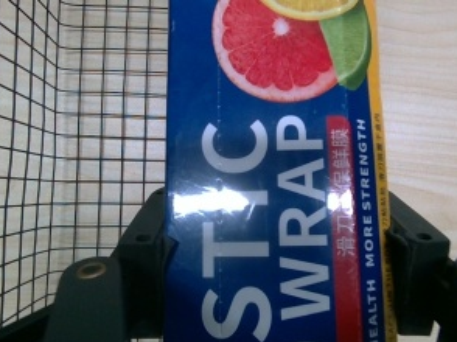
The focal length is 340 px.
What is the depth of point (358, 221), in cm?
7.6
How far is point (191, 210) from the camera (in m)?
0.08
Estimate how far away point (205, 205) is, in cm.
7.6
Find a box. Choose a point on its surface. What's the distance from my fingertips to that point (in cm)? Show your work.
Where the fingertips would meet: pixel (265, 209), depth: about 11.4 cm
Box: pixel (279, 286), depth: about 7.4 cm
Forward = object depth - fingertip depth = 7.4 - 11.4 = -4.0 cm
Right of the fingertips: about 0.0 cm
Down from the fingertips: about 1.4 cm
Straight-line distance = sqrt(forward^2 + right^2 + down^2) = sqrt((-4.0)^2 + 0.0^2 + 1.4^2) = 4.2 cm
